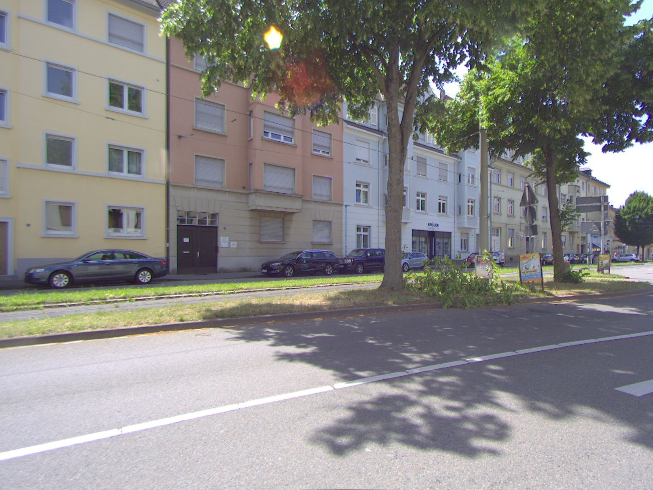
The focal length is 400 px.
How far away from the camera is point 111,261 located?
16376mm

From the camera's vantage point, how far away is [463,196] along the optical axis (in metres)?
40.8

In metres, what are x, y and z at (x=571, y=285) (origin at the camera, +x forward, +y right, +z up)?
(14.25, 9.00, -1.43)

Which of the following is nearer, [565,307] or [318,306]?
[318,306]

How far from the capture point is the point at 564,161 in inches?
725

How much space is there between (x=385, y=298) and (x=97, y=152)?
1710cm

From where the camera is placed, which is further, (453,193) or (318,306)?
(453,193)

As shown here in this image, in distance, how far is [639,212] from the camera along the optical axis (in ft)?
217

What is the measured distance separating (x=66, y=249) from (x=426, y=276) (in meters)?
16.9

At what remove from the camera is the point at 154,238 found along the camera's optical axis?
2189cm

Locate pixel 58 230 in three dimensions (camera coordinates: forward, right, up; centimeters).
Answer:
(1937, -1231, 63)

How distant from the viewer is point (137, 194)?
70.0 feet

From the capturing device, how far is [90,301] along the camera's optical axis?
1111cm

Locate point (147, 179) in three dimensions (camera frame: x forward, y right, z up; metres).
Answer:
(21.62, -9.31, 3.28)

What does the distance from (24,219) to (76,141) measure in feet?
13.5

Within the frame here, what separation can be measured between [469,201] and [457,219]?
2662 millimetres

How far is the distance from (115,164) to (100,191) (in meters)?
1.71

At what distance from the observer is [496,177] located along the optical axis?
47829 mm

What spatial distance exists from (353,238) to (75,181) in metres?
18.4

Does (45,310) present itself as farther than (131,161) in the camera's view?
No

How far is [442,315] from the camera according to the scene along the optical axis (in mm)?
8528

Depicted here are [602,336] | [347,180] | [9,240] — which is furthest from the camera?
[347,180]

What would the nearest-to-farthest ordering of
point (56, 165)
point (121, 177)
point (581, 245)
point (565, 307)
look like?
point (565, 307) < point (56, 165) < point (121, 177) < point (581, 245)
